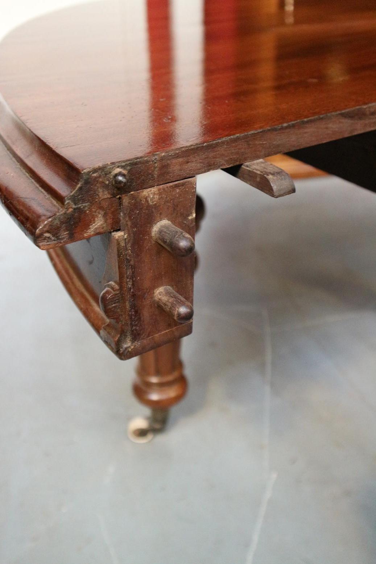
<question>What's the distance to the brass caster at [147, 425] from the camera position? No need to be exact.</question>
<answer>1.3 m</answer>
